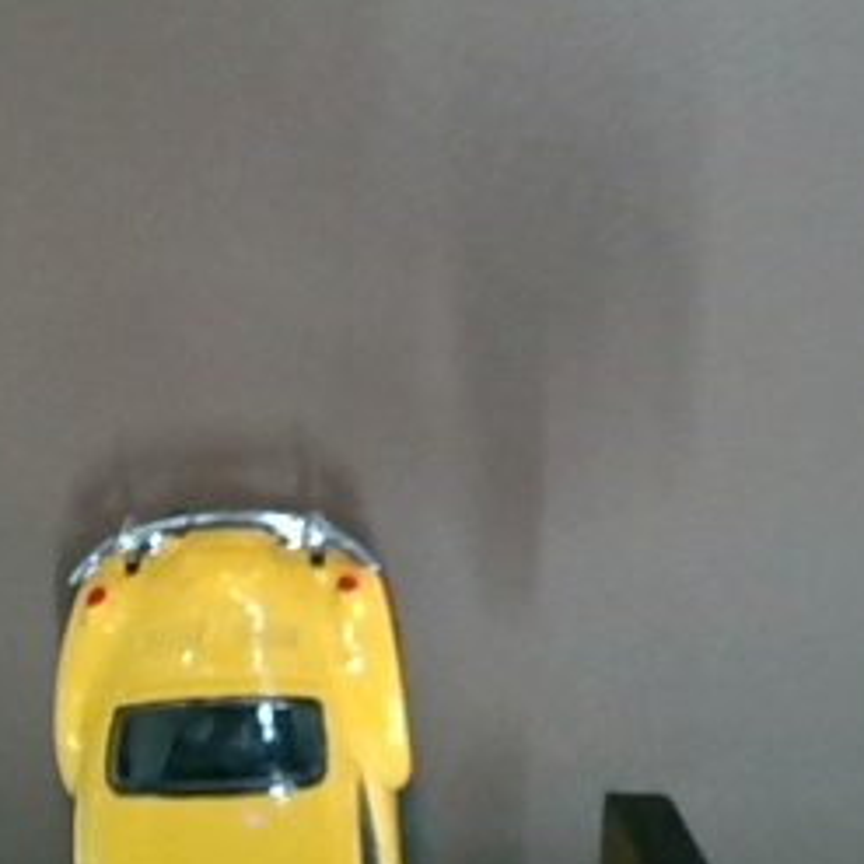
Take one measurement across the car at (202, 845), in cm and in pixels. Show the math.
Real span ≈ 4.0 cm
Endpoints: (74, 855), (405, 830)
Apparent span = √((405 − 74)² + (855 − 830)²) = 332 px
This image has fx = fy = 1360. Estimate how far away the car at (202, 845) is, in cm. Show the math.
Distance from the camera = focal length × real span / apparent span = 1360 × 4.0 / 332 = 16.4 cm
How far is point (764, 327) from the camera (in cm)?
18.0
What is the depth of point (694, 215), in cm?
17.8
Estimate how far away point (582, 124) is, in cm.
17.7
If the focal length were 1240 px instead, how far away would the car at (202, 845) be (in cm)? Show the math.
Distance from the camera = focal length × real span / apparent span = 1240 × 4.0 / 332 = 14.9 cm
